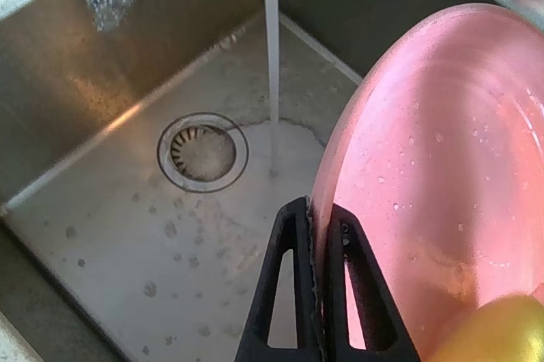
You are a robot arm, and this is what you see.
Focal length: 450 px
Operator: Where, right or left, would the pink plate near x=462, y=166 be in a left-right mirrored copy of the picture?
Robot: left
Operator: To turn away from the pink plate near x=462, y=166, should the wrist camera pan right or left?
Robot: left
